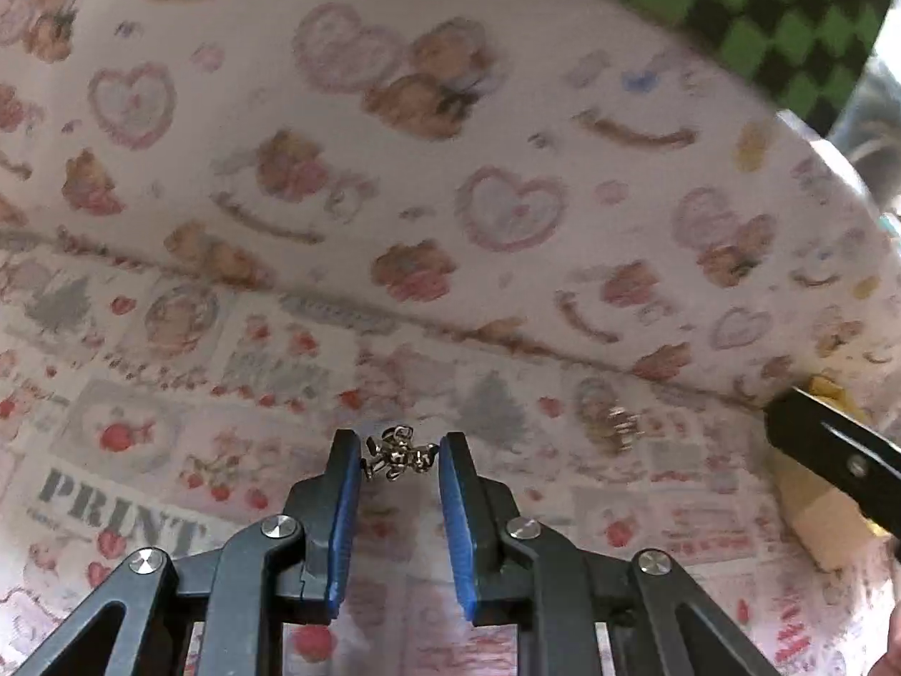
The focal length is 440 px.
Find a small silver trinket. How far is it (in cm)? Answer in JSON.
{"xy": [397, 459], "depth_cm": 12.7}
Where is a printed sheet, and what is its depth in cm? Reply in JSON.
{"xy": [111, 497], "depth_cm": 9.8}
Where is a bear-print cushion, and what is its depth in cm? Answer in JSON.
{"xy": [397, 139], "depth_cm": 11.9}
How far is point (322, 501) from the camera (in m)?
0.087
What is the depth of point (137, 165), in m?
0.126
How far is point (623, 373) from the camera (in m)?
0.187
